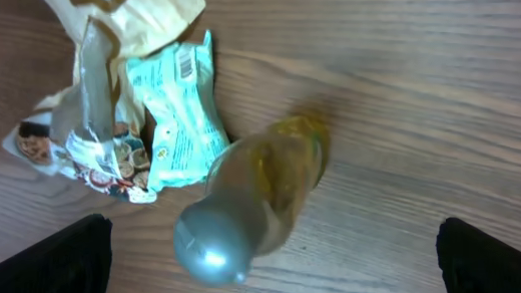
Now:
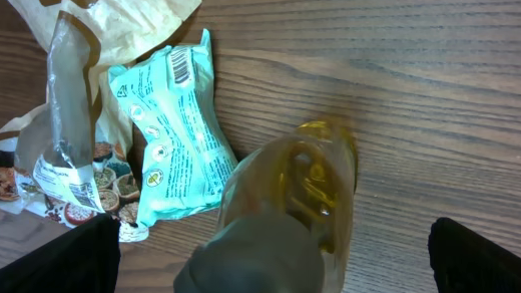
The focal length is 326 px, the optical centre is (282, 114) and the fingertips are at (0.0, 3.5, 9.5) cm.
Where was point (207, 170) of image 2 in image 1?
[205, 149]
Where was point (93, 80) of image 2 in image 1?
[113, 70]
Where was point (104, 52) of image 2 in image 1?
[123, 48]
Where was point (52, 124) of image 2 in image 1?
[82, 107]
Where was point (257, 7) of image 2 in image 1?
[252, 14]
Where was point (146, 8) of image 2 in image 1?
[158, 13]
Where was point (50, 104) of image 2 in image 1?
[80, 90]
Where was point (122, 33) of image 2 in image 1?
[138, 33]
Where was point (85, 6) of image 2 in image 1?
[109, 12]
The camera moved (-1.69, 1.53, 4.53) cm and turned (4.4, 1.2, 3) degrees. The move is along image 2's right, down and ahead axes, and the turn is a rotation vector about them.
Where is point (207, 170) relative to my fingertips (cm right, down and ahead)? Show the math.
Match in image 1: (205, 149)
Lens distortion: small
Corrected for the turn = (205, 149) rotated by (-4.4, -1.2, -3) degrees = (199, 179)
Parallax in y = 179 - 170 = 9 px, too small to triangulate
Estimated depth ≈ 20.4 cm
Right of the camera = (x - centre x) * depth / focal length = (207 - 282) * 20.4 / 326 = -4.7 cm
Down from the camera = (y - centre y) * depth / focal length = (170 - 114) * 20.4 / 326 = 3.5 cm
From the fingertips = (right, down, depth) - fingertips = (-4.7, 3.5, 20.4) - (0.0, 3.5, 9.5) = (-4.7, 0.0, 10.9) cm
Is that point where the fingertips would close? no
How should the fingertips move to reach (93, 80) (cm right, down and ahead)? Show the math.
Match in image 1: (113, 70)
Lens distortion: small
Corrected for the turn = (113, 70) rotated by (-4.4, -1.2, -3) degrees = (104, 104)
Parallax in y = 104 - 80 = 24 px
Pixels from centre = 104 - 114 = -10 px
Depth = (focal length * move down - pixels from centre * move ahead) / parallax = (326 * 1.53 - (-10) * 4.53) / 24 = (498.78 - (-45.3)) / 24 = 544.08 / 24 = 22.7 cm
Right of the camera ≈ -13.3 cm
Down from the camera ≈ -2.3 cm
From the fingertips = (right, down, depth) - fingertips = (-13.3, -2.3, 22.7) - (0.0, 3.5, 9.5) = (-13.3, -5.8, 13.2) cm
Is that point where the fingertips would close? no
